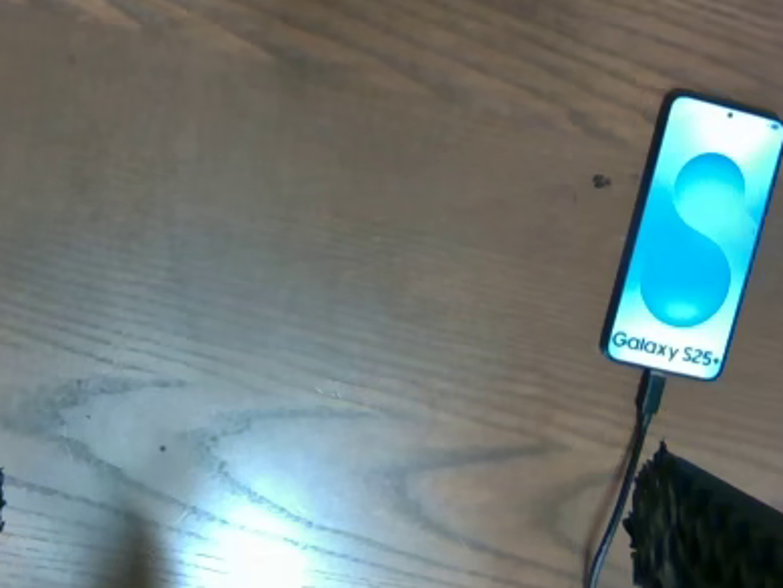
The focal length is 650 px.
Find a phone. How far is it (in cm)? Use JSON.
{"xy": [713, 157], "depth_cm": 37.3}
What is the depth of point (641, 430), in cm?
39.1
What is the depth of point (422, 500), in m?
0.384
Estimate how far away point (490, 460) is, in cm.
38.6
